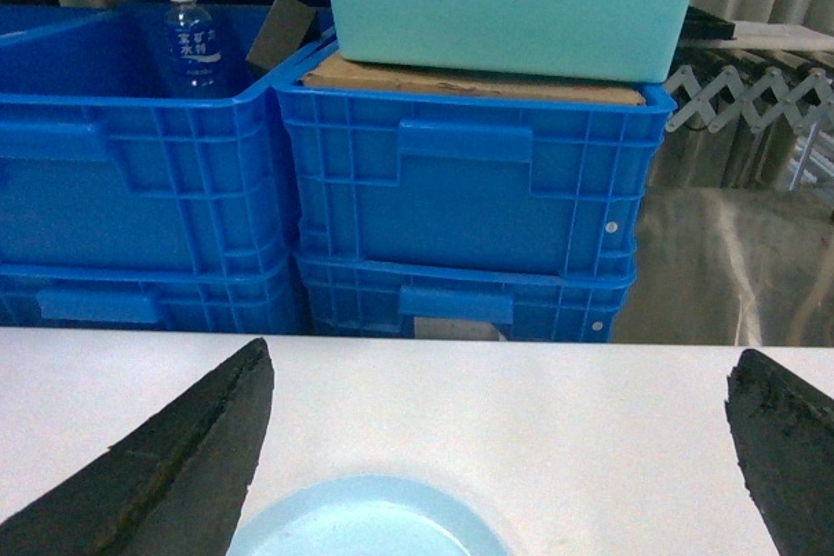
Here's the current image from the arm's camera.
Q1. Which way, and how far, should the hand shift sideways to be centered on the teal bin? Report lengths in millimetres.
A1. It's 34 mm right.

Q2. Measure how far the teal bin sits above or below the gripper's centerline in the wrist view. Report lengths in millimetres.
A2. 8 mm up.

Q3. if the hand moves 300 mm straight ahead, does it still fall short of the teal bin
Answer yes or no.
A3. yes

